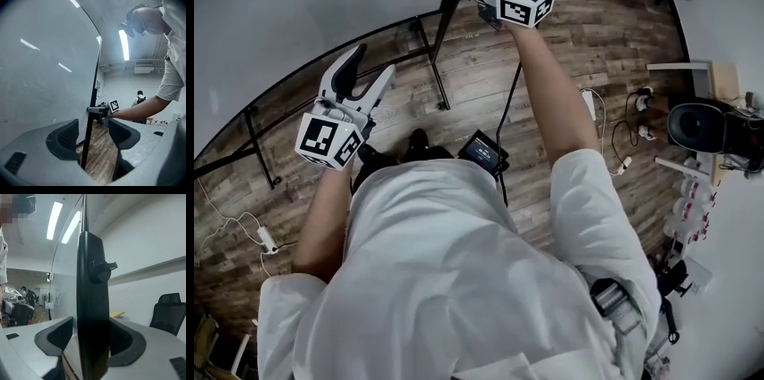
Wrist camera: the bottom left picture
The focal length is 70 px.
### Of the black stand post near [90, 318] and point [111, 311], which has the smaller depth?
the black stand post near [90, 318]

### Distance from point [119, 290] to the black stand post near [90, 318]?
around 1.5m

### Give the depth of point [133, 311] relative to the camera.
around 1.2m

